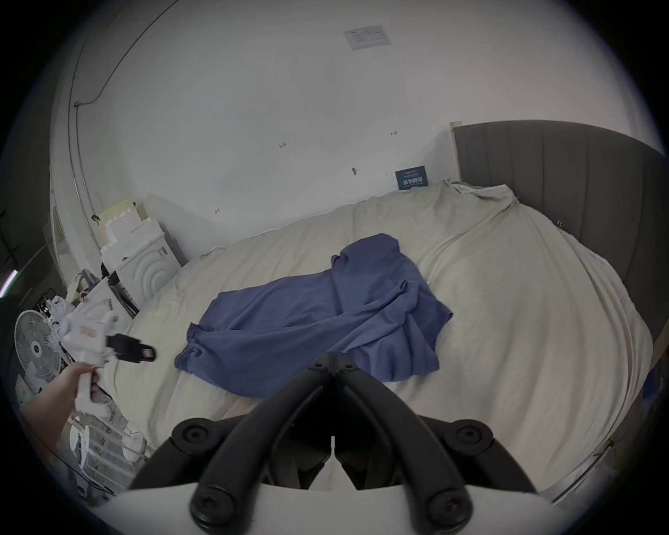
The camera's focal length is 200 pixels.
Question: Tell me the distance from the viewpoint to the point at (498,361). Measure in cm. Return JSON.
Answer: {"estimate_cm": 19.0}

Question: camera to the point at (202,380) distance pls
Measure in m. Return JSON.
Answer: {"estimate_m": 0.324}

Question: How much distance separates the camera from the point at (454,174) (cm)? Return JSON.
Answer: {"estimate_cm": 94.3}

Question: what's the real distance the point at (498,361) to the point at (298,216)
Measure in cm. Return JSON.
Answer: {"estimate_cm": 118.4}

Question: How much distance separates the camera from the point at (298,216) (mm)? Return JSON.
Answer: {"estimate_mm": 1188}

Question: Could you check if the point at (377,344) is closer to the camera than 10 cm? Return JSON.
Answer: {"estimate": false}

